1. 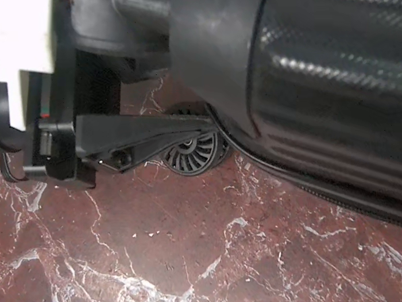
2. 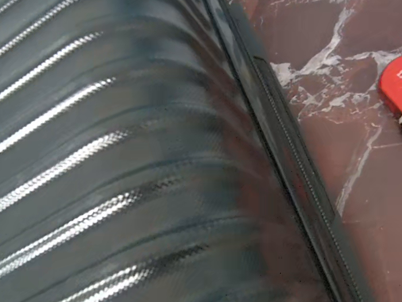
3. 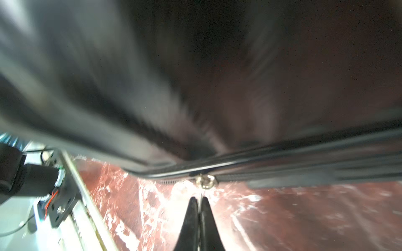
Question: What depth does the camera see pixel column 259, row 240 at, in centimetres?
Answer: approx. 15.2 cm

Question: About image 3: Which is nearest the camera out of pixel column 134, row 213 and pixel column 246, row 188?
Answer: pixel column 246, row 188

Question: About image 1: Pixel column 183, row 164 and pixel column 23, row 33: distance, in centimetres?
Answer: approx. 19.1 cm

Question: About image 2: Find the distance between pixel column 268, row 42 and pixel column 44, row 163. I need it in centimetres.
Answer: approx. 27.3 cm

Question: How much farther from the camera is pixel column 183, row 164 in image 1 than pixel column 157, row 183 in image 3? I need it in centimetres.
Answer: 9.6 cm

